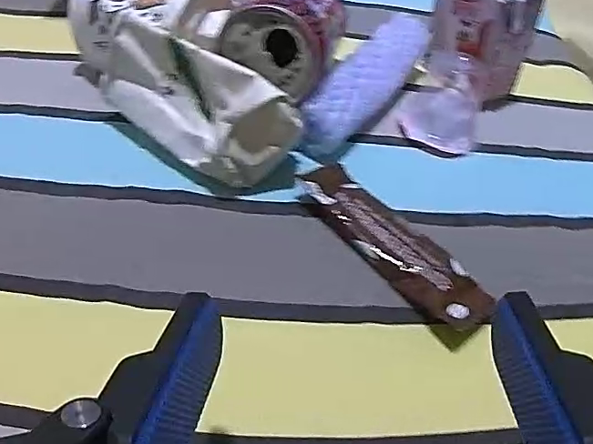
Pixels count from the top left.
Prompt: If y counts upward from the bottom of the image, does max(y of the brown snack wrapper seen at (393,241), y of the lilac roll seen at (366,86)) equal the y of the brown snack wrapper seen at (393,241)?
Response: No.

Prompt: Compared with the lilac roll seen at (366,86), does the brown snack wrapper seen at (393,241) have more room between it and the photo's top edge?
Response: Yes.

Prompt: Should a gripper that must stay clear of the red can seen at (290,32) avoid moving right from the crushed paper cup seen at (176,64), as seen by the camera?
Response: Yes.

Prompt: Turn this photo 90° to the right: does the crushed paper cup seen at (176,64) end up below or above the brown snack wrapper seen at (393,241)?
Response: Above.

